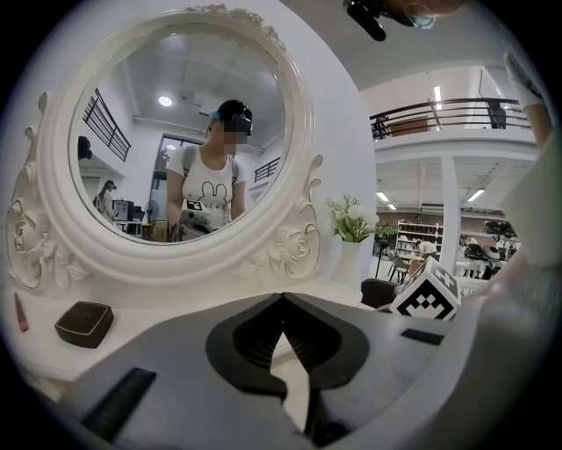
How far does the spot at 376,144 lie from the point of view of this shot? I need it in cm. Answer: 223.5 centimetres.
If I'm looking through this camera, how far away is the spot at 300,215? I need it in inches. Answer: 11.5 inches.
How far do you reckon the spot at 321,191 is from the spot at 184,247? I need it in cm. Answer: 33.3 centimetres.
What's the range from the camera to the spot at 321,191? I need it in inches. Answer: 13.7 inches.
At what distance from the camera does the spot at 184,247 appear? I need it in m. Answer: 0.158 metres.
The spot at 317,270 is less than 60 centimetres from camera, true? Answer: Yep.
